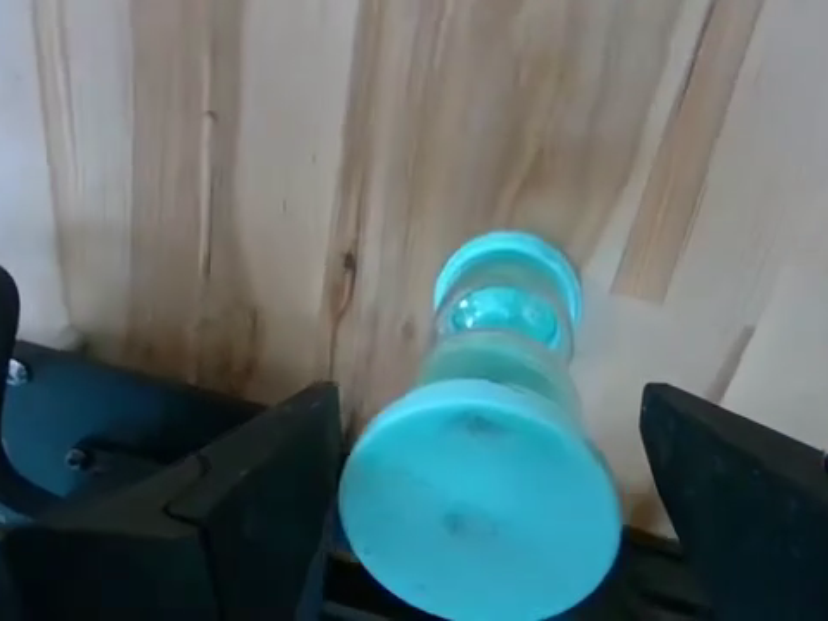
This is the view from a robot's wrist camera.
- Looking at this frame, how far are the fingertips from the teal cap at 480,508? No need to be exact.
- Approx. 1 in
